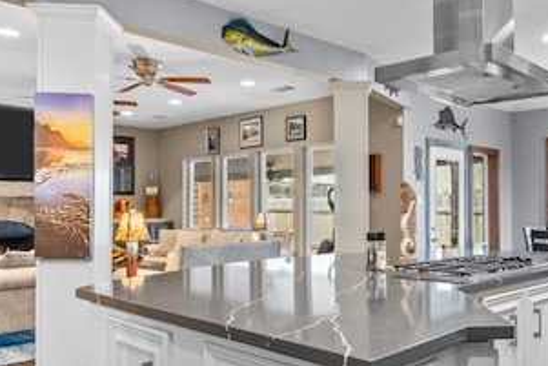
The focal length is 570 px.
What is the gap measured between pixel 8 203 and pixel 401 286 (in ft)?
26.5

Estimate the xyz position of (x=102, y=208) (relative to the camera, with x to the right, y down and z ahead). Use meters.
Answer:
(-0.98, 0.16, 3.59)

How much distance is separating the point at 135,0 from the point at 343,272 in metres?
2.32

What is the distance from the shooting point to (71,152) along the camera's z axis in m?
3.48

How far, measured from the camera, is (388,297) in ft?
6.03

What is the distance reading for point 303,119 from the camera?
8.04 meters

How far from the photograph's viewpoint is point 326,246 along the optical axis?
7.51 meters

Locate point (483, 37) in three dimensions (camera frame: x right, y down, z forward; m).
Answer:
(1.07, -0.74, 2.87)

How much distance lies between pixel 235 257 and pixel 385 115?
347 cm

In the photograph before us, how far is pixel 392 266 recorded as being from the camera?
277 centimetres

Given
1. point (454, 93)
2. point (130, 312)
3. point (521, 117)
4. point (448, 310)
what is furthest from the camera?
point (521, 117)

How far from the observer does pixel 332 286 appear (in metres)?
2.14

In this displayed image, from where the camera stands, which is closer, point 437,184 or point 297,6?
point 297,6

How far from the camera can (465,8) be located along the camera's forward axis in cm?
293

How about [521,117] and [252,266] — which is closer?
[252,266]

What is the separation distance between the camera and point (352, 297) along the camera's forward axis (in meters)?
1.86

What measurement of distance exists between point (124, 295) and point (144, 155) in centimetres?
879

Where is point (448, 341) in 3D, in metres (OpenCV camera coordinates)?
(0.41, 0.37, 1.28)

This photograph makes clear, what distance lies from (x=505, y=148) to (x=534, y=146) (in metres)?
0.41

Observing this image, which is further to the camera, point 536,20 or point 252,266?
point 536,20

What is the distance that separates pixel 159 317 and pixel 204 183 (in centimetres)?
825

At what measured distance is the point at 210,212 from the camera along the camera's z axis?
32.0ft

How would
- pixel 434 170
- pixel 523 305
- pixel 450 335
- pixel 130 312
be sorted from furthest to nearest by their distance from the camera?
1. pixel 434 170
2. pixel 523 305
3. pixel 130 312
4. pixel 450 335
